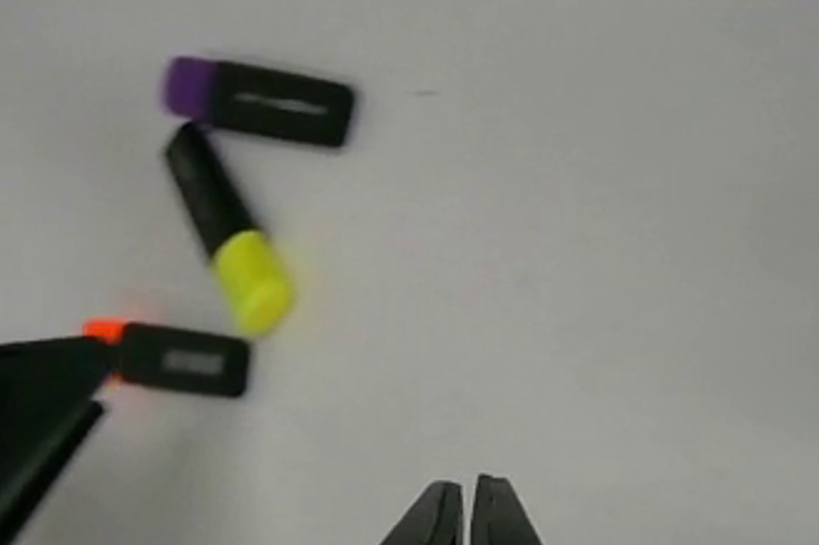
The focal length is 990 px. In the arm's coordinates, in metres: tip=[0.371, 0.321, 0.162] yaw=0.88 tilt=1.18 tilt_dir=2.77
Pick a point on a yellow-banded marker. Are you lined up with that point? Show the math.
Yellow-banded marker: at (247, 267)
Where the gripper would land, going straight down: (798, 522)
Error right in the image ≈ -0.197 m
Error up in the image ≈ 0.102 m
Image right, in the arm's axes = (cos(yaw), sin(yaw)) = (cos(0.88), sin(0.88)) = (0.637, 0.771)
Image up, in the arm's axes = (-sin(yaw), cos(yaw)) = (-0.771, 0.637)
Move = error right × image right + error up × image up = -0.197 × (0.637, 0.771) + 0.102 × (-0.771, 0.637) = (-0.204, -0.087) m
New position = tip + move = (0.371, 0.321) + (-0.204, -0.087) = (0.167, 0.234) m
Length of the move = √((-0.204)² + (-0.087)²) = 0.222 m
Lined up (within 0.02 m)? 0.222 ≥ 0.02, so no
